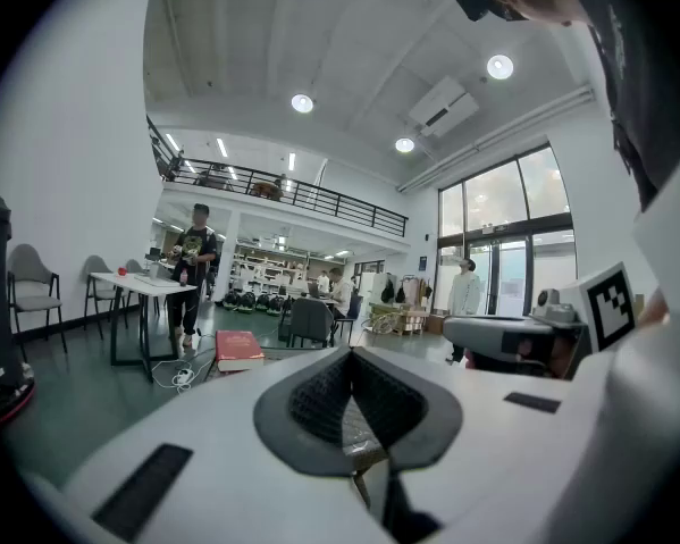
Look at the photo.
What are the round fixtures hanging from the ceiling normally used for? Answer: They are lamps, used to light up the room.
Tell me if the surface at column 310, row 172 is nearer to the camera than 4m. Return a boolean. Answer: False
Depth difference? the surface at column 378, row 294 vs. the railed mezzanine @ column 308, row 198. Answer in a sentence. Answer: From the camera, the surface at column 378, row 294 is more distant than the railed mezzanine @ column 308, row 198 by 1.31m.
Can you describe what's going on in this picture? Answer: A fisheye view past a dark gripper shows a bright, high-ceilinged workspace with a white table, chairs, an upper level, tall windows and several people standing or sitting around.
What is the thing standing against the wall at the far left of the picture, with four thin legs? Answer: It's a grey chair with dark legs.
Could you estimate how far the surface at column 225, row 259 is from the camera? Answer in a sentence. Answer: The surface at column 225, row 259 has a depth from the camera of 3.51m.
